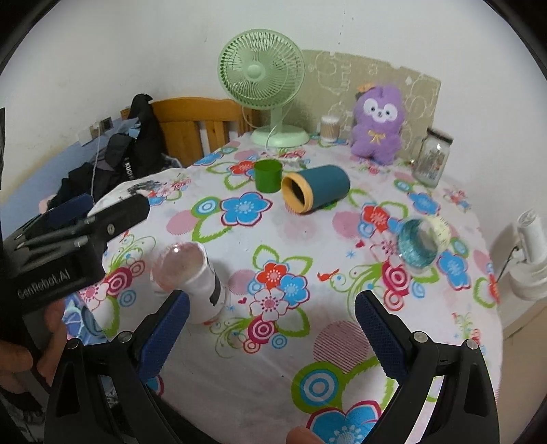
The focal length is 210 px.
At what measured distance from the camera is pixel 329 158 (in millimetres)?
490

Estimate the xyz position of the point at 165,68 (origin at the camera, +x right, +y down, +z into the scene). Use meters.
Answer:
(-0.477, -0.747, 0.640)

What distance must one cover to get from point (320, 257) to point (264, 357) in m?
0.15

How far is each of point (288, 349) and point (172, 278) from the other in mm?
132

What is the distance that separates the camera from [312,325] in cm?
20.8

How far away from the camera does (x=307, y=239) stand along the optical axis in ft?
0.97

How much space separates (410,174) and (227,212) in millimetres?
469

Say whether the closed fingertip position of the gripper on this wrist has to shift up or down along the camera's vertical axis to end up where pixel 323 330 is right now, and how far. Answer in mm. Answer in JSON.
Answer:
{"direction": "down", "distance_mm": 66}

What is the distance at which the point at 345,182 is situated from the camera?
336 millimetres

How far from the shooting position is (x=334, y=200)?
1.146ft

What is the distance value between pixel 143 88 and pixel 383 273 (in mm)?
1262

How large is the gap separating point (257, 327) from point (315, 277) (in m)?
0.09

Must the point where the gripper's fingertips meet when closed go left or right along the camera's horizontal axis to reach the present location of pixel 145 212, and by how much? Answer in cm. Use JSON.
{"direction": "left", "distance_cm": 8.5}

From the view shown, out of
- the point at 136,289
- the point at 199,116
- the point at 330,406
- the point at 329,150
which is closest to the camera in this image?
the point at 330,406

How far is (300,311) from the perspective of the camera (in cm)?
22.0

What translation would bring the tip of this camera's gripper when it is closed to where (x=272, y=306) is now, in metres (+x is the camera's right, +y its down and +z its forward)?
(0.000, 0.044, 0.097)

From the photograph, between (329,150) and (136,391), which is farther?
(329,150)

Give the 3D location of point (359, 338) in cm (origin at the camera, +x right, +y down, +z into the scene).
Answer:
(9.4, 11.3, 19.2)

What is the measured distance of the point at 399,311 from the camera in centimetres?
20.8

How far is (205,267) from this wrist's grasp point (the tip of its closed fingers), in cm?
7.6

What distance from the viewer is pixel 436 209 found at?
13.76 inches

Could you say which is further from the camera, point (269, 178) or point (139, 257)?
point (269, 178)

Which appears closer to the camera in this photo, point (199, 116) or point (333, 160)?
point (333, 160)

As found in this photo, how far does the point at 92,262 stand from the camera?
0.06 metres

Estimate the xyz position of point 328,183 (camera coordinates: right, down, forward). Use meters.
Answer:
(0.089, -0.080, 0.320)

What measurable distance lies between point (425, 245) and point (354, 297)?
0.17 metres

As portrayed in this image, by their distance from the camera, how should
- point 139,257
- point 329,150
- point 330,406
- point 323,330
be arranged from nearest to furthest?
point 330,406 < point 323,330 < point 139,257 < point 329,150
